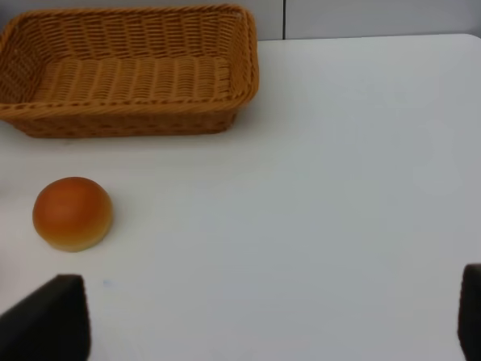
Seen from the wrist camera, the peach-like fruit @ (73, 212) is offset from the fingertips by 0.154 metres left.
